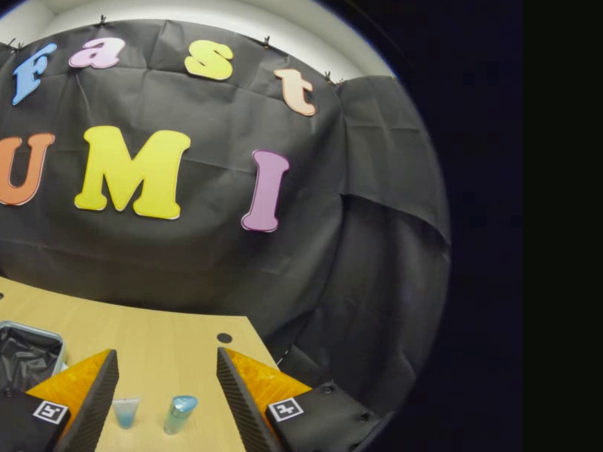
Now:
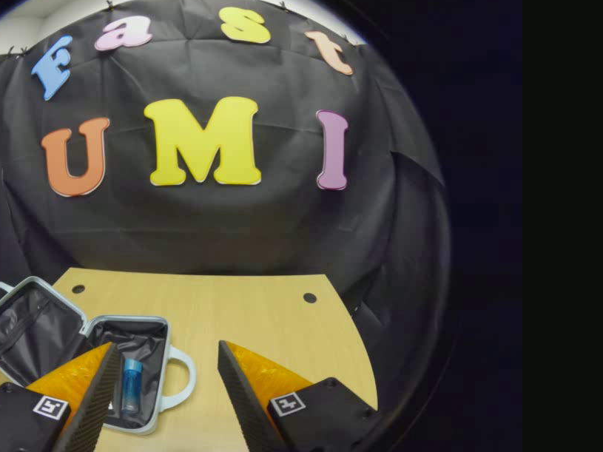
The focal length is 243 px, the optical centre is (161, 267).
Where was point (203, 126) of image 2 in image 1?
[132, 157]
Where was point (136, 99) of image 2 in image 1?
[82, 121]
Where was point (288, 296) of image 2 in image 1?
[199, 334]
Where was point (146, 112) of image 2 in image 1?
[86, 135]
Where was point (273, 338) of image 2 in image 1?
[172, 373]
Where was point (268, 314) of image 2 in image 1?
[172, 348]
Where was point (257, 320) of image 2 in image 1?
[157, 354]
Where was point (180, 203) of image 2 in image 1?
[99, 228]
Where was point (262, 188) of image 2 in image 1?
[180, 223]
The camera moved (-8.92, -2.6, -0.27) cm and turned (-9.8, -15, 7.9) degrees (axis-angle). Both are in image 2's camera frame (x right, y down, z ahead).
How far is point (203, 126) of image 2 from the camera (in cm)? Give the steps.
Same point in image 1: (132, 157)
Lens distortion: too large to triangulate
Estimated depth: about 62.5 cm
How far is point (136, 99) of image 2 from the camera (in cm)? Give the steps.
Same point in image 1: (82, 121)
Lens distortion: too large to triangulate
Estimated depth: about 63.4 cm
